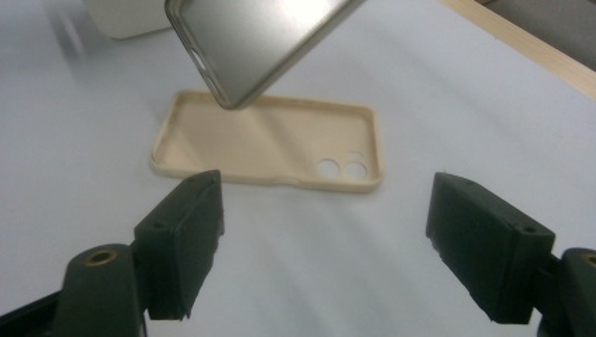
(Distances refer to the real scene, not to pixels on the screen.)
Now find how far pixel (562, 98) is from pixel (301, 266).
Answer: It's about 30.3cm.
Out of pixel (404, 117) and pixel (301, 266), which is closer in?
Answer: Looks like pixel (301, 266).
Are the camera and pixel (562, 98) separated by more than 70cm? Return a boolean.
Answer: false
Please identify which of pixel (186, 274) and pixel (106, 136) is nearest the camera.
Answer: pixel (186, 274)
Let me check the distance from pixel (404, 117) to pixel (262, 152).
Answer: Estimated: 12.8cm.
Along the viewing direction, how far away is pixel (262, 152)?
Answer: Roughly 23.2cm.
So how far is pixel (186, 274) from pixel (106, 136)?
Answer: roughly 20.3cm
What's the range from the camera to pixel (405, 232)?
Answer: Roughly 20.6cm.
